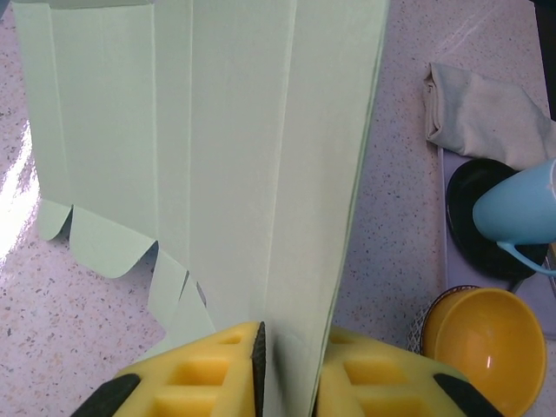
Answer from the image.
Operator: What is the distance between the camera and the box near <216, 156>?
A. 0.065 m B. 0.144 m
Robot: B
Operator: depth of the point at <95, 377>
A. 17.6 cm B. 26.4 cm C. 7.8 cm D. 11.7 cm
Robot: B
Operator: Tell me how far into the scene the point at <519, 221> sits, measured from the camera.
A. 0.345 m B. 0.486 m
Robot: A
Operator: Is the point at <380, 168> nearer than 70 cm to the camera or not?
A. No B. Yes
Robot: B
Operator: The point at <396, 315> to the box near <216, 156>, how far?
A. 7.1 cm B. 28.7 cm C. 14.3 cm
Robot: B
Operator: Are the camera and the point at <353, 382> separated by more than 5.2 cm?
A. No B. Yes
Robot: B
